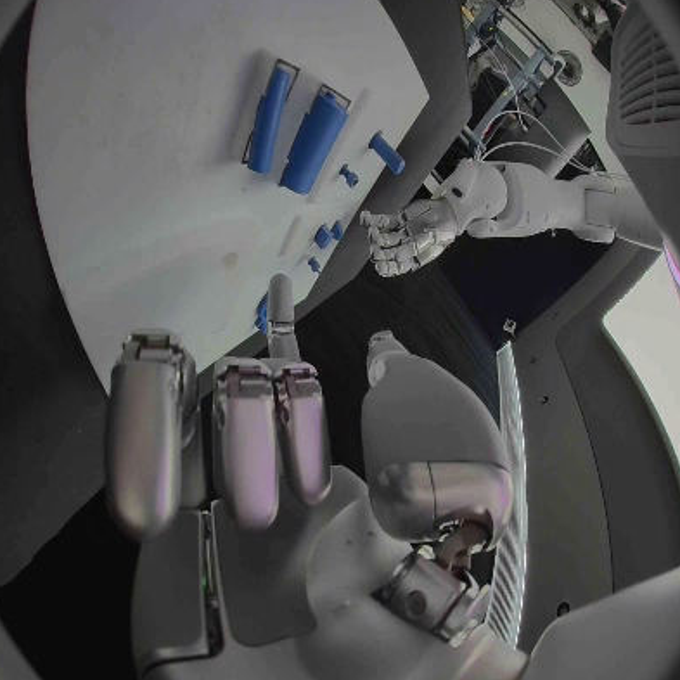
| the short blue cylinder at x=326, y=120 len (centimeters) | 6.0 |
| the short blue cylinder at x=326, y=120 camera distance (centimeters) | 12.6 |
